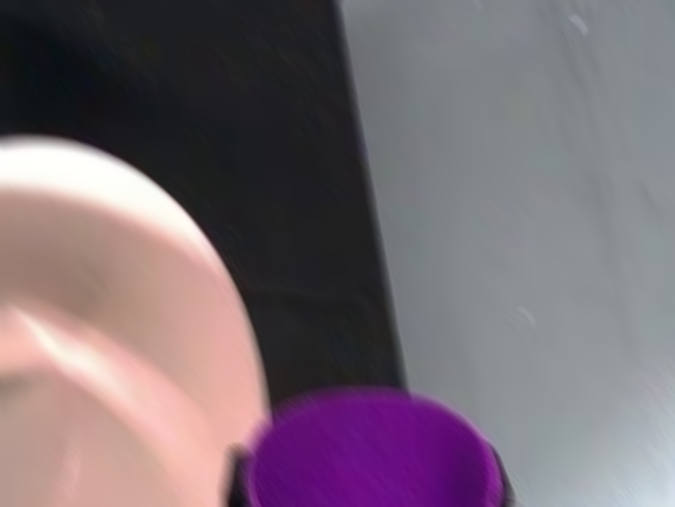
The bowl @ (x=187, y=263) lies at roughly 21.3cm from the camera.
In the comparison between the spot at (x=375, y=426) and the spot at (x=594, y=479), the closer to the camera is the spot at (x=375, y=426).
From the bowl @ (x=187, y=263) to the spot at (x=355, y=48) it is 77.2cm.
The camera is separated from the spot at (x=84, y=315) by 22.3cm.
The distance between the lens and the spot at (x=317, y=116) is 49.5cm.
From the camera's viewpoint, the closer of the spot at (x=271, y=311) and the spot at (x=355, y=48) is the spot at (x=271, y=311).
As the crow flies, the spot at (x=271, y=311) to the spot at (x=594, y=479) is 50.0cm.
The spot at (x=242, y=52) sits 42.1cm from the camera.
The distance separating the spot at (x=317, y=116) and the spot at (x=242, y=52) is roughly 9.2cm.
